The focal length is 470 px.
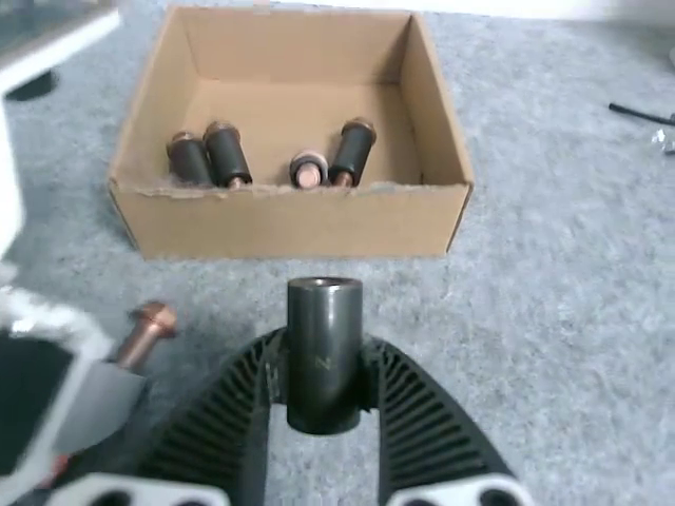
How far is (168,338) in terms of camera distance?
206mm

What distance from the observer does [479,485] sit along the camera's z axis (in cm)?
7.8

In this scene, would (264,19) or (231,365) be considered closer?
(231,365)

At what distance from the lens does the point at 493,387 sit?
0.666ft

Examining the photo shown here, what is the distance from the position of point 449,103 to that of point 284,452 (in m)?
0.18

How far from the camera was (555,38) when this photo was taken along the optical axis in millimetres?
415

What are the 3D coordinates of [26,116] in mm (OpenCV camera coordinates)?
(-196, -83, 287)

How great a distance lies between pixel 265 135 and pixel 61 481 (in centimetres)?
20.5

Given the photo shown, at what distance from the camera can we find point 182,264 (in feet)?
0.76

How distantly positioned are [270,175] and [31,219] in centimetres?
12.2

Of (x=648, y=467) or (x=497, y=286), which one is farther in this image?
(x=497, y=286)

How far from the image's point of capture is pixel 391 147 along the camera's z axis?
0.30 m

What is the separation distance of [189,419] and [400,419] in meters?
0.04

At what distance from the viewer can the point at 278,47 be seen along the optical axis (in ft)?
1.05

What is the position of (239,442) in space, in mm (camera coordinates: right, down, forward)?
(-21, 35, 88)

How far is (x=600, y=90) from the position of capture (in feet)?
1.20

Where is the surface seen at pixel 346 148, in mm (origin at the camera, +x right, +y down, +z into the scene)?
(-3, -59, 267)

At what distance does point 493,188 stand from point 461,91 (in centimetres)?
10.2

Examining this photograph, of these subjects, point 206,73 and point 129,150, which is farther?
point 206,73

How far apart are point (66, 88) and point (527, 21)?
1.242ft

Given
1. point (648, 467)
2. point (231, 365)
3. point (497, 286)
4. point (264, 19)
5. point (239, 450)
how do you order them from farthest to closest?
1. point (264, 19)
2. point (497, 286)
3. point (648, 467)
4. point (231, 365)
5. point (239, 450)

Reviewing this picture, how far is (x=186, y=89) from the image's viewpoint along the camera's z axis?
0.29 metres

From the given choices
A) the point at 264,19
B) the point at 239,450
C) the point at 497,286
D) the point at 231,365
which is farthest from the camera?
the point at 264,19
